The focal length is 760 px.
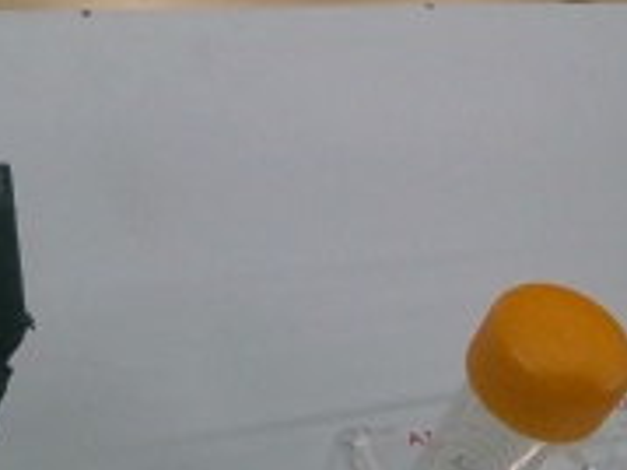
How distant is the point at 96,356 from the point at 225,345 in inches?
1.63

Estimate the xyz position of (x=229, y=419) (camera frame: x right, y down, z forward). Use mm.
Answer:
(-26, 55, 229)

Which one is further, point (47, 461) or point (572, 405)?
point (47, 461)

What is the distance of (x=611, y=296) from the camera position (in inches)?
11.94

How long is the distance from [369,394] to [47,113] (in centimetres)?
17.6

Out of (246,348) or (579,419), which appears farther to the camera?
(246,348)

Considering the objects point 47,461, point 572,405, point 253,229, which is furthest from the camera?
point 253,229

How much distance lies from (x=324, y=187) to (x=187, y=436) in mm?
128

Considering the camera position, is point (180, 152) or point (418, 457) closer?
point (418, 457)

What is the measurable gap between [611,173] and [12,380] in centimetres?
27.7

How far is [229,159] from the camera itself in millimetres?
314

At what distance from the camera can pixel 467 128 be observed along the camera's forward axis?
1.202ft

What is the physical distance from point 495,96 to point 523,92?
1.8 centimetres

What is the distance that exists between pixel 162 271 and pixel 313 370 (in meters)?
0.06

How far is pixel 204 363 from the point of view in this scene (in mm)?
241

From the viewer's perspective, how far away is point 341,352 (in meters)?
0.26

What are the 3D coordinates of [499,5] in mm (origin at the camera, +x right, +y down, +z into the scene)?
(113, -141, 470)

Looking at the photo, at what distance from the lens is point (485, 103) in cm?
38.4

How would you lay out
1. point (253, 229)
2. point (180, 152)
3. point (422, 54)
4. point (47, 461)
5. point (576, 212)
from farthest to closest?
1. point (422, 54)
2. point (576, 212)
3. point (180, 152)
4. point (253, 229)
5. point (47, 461)

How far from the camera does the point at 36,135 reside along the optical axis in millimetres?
299

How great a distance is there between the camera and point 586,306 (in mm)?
117

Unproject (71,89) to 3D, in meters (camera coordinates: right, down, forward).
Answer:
(-0.107, -0.064, 0.325)

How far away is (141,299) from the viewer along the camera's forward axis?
0.831 feet
